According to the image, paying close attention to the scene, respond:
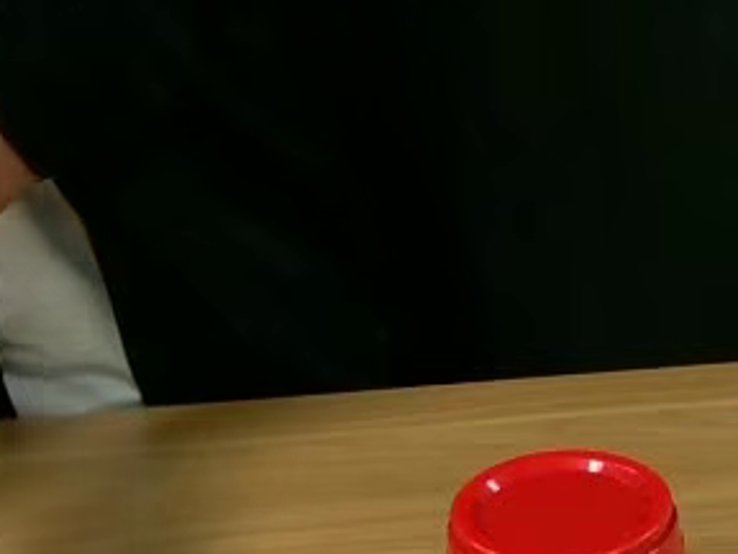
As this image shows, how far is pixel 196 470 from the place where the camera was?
57.5 centimetres

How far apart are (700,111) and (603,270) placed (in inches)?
5.10

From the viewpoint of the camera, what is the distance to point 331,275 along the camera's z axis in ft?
2.239

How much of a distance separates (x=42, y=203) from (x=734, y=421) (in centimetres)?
46.4

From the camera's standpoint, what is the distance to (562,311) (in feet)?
2.386

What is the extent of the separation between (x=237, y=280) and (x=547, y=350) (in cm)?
23.3

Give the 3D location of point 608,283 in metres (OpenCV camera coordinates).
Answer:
(0.177, 0.005, 0.723)

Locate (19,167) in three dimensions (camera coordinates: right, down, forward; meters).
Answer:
(-0.154, -0.047, 0.468)

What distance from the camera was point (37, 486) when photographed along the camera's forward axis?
590 mm

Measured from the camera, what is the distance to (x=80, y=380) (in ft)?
2.372

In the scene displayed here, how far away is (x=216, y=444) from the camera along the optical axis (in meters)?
0.606

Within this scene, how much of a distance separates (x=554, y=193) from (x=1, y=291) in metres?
0.385

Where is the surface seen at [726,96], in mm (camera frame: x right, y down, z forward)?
(248, -125, 684)

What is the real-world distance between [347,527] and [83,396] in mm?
306

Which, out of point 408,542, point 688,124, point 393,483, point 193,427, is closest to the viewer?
point 408,542

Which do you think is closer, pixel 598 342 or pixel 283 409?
pixel 283 409

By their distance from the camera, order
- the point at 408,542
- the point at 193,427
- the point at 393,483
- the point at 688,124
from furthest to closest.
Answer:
the point at 688,124 → the point at 193,427 → the point at 393,483 → the point at 408,542

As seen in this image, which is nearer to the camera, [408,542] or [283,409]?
[408,542]

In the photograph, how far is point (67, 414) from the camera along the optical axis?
0.729 m

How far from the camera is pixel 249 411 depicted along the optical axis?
0.647 metres

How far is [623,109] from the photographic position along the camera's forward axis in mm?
689

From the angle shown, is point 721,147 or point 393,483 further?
point 721,147

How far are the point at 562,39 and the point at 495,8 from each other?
4.9 cm
